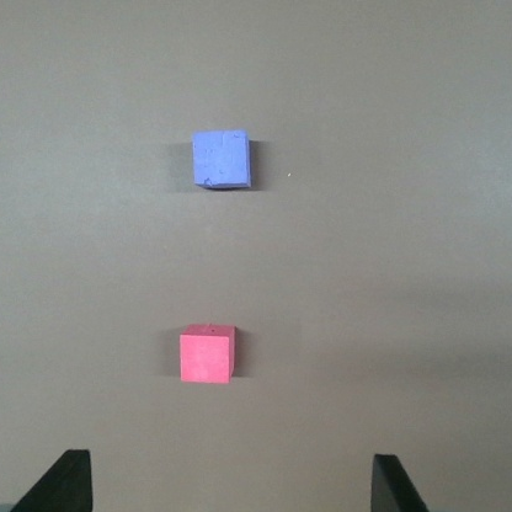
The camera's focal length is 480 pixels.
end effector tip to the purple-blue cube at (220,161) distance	44.2 cm
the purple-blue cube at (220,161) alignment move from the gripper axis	3.8 cm left, 18.7 cm up
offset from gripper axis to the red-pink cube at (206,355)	5.9 cm left, 4.0 cm down
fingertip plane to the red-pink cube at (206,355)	41.5 cm
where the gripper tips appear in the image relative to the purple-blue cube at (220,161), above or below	below
